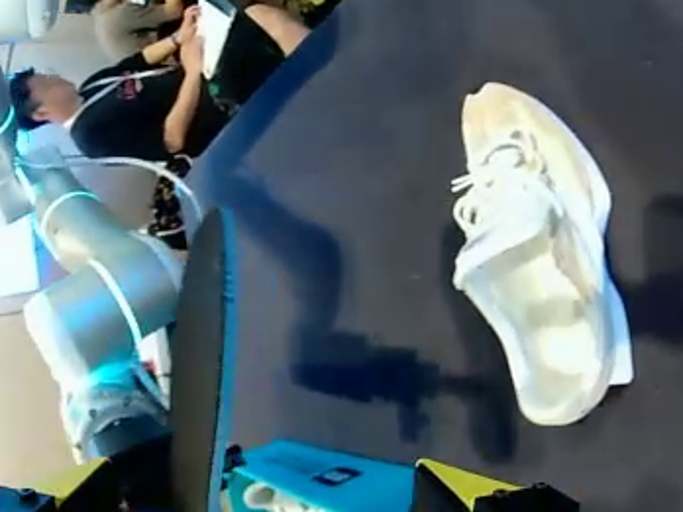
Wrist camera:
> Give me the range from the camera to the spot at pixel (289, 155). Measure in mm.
657 millimeters
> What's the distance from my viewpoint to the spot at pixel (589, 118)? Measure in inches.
12.2 inches
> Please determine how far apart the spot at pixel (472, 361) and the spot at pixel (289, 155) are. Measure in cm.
42.2 centimeters
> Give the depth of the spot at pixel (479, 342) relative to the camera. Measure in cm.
41.9 centimeters
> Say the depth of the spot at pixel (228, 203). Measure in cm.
83.0 centimeters
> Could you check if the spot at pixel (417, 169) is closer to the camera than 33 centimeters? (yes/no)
no
